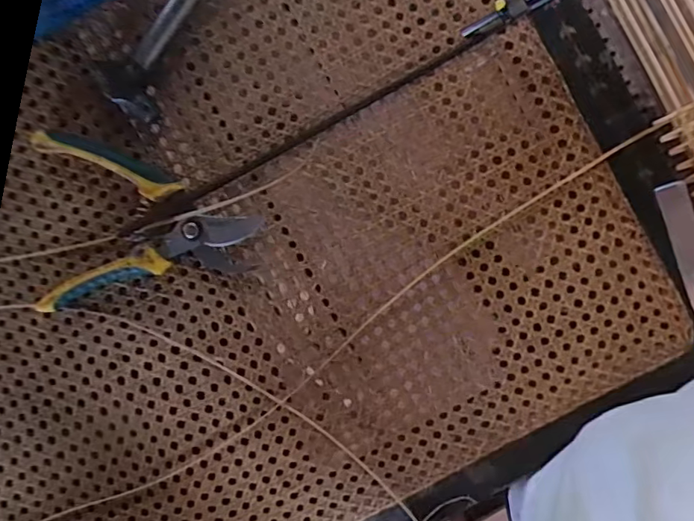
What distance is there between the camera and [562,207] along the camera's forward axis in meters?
0.44

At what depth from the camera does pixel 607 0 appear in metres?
0.42

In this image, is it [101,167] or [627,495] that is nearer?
[627,495]

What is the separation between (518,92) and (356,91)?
0.416ft

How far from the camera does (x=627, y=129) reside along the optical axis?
43.1cm

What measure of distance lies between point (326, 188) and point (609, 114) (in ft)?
0.75

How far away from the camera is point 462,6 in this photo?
43.2 cm

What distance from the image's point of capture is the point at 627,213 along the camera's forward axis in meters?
0.43

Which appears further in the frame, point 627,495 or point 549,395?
point 549,395

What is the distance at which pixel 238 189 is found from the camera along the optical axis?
0.45 metres

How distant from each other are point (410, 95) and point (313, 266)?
154 millimetres

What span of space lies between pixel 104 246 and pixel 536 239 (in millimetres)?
345

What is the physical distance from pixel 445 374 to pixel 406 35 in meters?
0.27

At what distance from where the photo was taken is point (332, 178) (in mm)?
441

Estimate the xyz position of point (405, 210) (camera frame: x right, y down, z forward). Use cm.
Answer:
(4.6, -4.0, 44.0)

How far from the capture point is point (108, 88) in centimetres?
42.6

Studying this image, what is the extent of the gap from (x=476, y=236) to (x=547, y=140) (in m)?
0.09

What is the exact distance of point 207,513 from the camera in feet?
1.50

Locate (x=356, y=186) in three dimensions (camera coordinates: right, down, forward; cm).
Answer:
(0.7, -5.8, 43.9)

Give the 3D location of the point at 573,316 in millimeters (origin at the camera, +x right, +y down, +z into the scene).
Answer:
(180, 45, 440)

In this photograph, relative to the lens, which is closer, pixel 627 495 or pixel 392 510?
pixel 627 495
